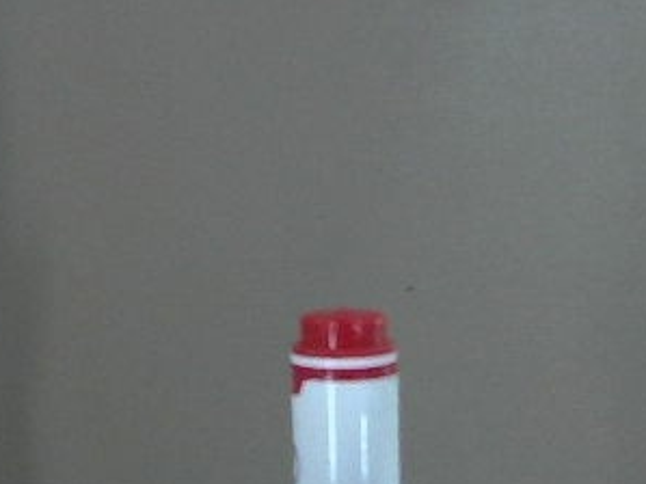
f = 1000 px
Input: Please identify which of the spot at pixel <357, 55> and the spot at pixel <377, 351> is nearest the camera.
(A) the spot at pixel <357, 55>
(B) the spot at pixel <377, 351>
Output: B
Input: How far is the spot at pixel <452, 22> from me, looking through this camera?
(A) 493 millimeters
(B) 311 millimeters
(C) 196 millimeters
Output: B
Input: dist the spot at pixel <377, 351> to the spot at pixel <117, 212>?
(A) 307 millimeters
(B) 152 millimeters
Output: B
Input: Tell me how far into the scene the spot at pixel <117, 212> sits, measured from the camera.
(A) 1919 millimeters
(B) 1009 millimeters
(C) 279 millimeters
(D) 530 millimeters
Output: C
Input: What depth does the camera see the spot at pixel <316, 115> at?
(A) 297 millimeters
(B) 498 millimeters
Output: A
Input: depth from camera for the spot at pixel <286, 245>
(A) 290 millimeters
(B) 2324 millimeters
(C) 580 millimeters
(D) 1161 millimeters
Output: A
Input: How far back from the lens is the spot at pixel <627, 83>?
(A) 322 millimeters
(B) 88 millimeters
(C) 168 millimeters
(D) 46 millimeters
Output: A
